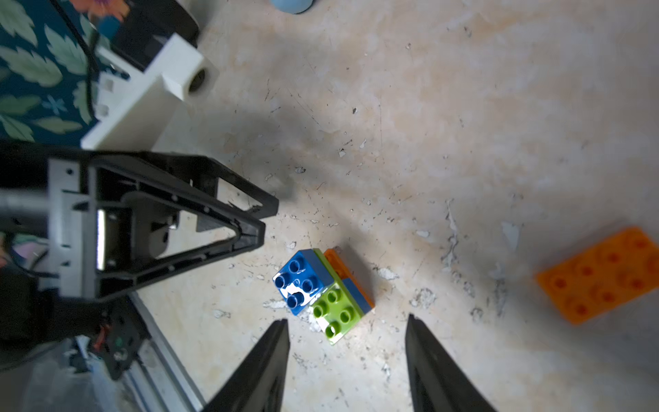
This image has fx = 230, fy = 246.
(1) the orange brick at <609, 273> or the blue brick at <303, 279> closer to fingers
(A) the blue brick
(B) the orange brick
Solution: A
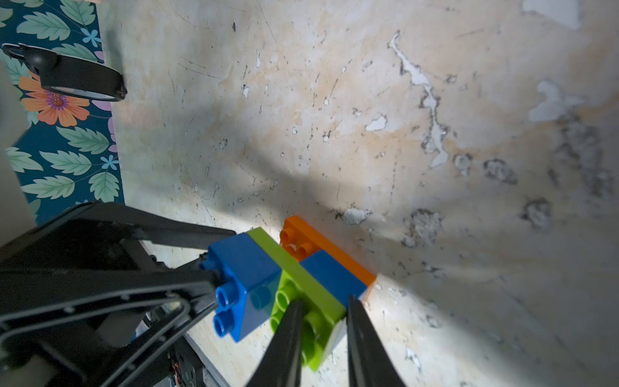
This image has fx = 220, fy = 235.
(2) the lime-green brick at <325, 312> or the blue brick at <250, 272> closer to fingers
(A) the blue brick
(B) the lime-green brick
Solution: B
